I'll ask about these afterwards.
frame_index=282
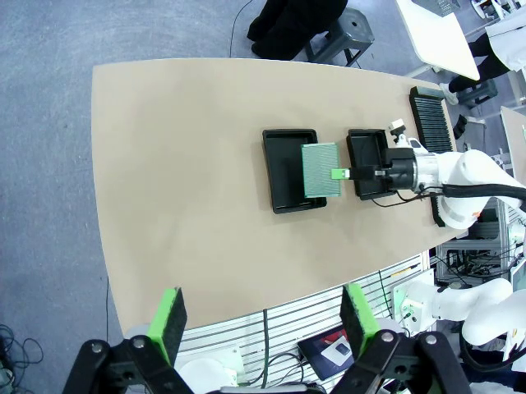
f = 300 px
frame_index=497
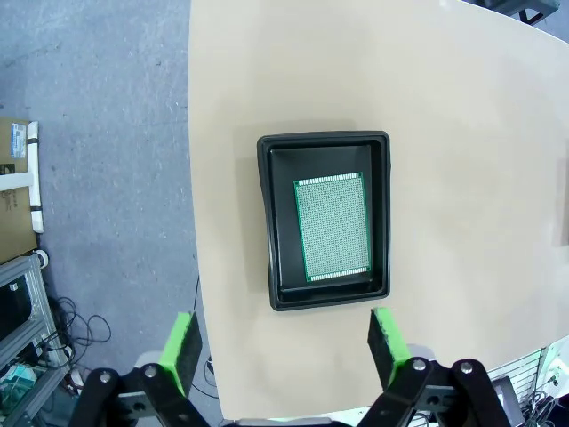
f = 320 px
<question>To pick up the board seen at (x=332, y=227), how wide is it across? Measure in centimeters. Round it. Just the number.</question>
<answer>8</answer>
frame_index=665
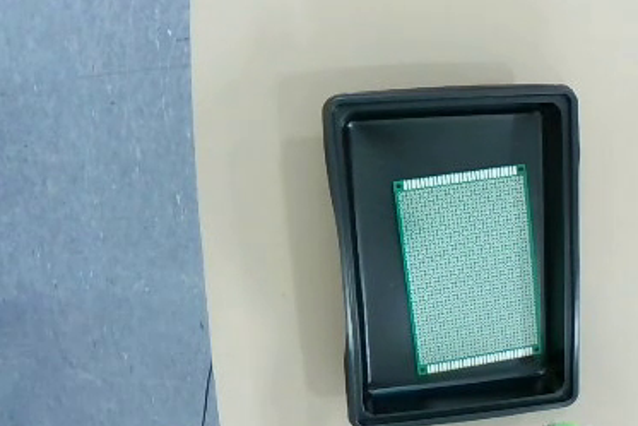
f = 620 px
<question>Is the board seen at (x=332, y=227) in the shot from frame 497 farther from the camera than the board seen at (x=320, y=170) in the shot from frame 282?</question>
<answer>No.</answer>
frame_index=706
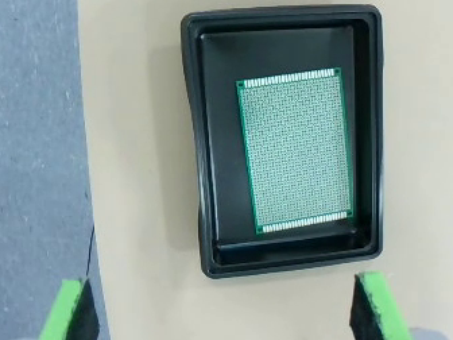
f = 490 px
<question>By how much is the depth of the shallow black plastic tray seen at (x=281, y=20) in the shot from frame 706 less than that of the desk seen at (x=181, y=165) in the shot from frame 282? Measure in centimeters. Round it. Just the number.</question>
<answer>28</answer>
